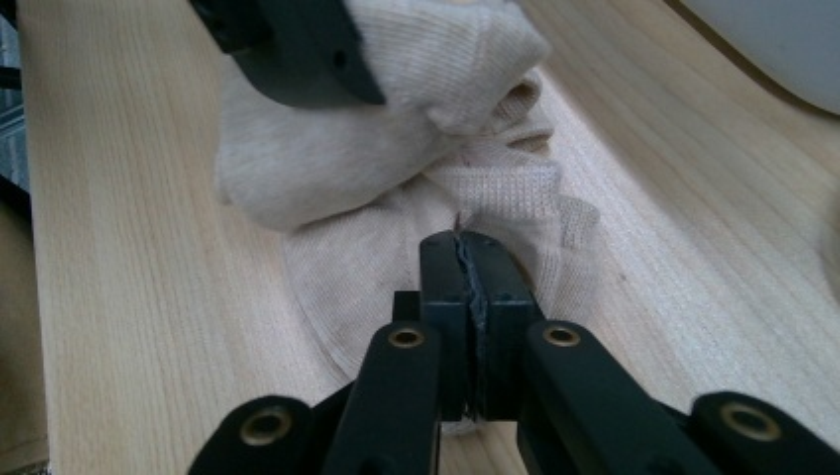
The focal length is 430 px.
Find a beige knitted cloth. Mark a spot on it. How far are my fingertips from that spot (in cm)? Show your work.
Where the fingertips would meet: at (453, 262), depth ≈ 11.2 cm
Beige knitted cloth: at (359, 179), depth ≈ 9.5 cm
Forward = object depth − fingertip depth = 9.5 − 11.2 = -1.7 cm
Right of the fingertips ≈ -2.2 cm
Down from the fingertips ≈ -1.9 cm
Total distance = √(forward² + right² + down²) = √((-1.7)² + (-2.2)² + (-1.9)²) = 3.4 cm
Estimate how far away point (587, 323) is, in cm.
10.4
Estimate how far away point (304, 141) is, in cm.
8.9
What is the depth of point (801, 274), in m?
0.10
